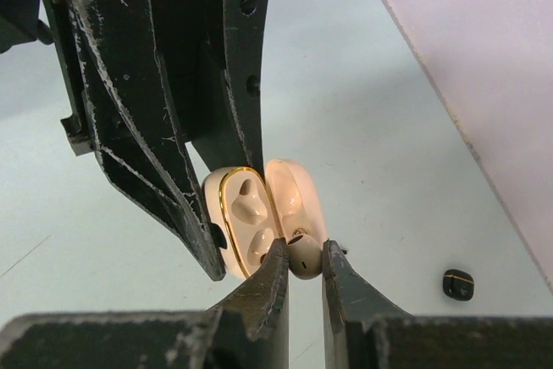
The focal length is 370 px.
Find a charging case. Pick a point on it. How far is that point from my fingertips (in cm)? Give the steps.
Where the fingertips would meet: pixel (308, 247), depth ≈ 14.9 cm
Charging case: pixel (260, 211), depth ≈ 15.6 cm
Ahead = object depth - fingertip depth = 15.6 - 14.9 = 0.7 cm
Right of the fingertips ≈ -2.0 cm
Down from the fingertips ≈ -1.4 cm
Total distance = √(ahead² + right² + down²) = √(0.7² + (-2.0)² + (-1.4)²) = 2.5 cm
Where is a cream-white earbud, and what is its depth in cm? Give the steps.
Pixel: (305, 248)
Edges: (303, 278), (305, 233)
Apparent span = √((305 - 303)² + (278 - 233)²) = 45 px
Actual span ≈ 1.7 cm
Distance from the camera = focal length · actual span / apparent span = 370 · 1.7 / 45 = 14.0 cm
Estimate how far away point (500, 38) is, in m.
0.568
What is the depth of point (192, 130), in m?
0.193
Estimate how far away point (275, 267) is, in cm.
11.0
